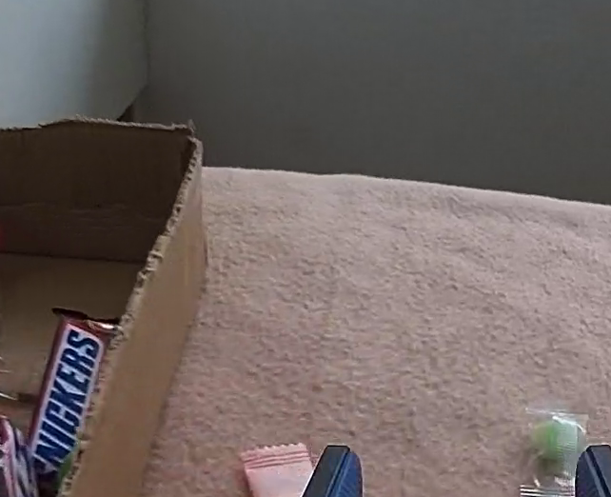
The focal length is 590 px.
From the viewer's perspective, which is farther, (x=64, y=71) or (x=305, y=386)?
(x=64, y=71)

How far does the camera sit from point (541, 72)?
660 millimetres

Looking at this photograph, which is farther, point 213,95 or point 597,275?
point 213,95

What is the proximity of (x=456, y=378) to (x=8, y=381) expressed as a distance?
170 mm

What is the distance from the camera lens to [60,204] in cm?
24.4

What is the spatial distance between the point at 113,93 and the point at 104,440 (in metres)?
0.586

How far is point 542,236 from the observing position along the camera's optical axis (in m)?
0.272

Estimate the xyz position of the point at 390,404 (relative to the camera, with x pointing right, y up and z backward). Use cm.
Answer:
(2.8, -5.4, -19.6)

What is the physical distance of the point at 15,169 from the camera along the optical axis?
9.37 inches

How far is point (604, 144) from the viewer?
2.307ft

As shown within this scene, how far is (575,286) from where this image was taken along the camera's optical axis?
245 millimetres

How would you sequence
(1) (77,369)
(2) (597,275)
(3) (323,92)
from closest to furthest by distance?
(1) (77,369) < (2) (597,275) < (3) (323,92)

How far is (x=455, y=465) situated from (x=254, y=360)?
0.267 ft

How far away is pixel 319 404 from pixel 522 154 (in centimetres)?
63.1

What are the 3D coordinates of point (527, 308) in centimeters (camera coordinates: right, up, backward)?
(9.3, -2.5, -23.3)

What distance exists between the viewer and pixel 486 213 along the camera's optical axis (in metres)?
0.286

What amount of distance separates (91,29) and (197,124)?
9.19 inches

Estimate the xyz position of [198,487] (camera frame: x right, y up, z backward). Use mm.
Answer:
(-37, -72, -171)

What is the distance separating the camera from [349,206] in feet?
0.941

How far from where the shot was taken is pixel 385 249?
262mm

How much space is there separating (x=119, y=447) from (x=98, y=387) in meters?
0.024

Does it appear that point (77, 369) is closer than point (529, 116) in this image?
Yes

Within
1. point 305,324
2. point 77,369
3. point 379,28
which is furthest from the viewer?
point 379,28
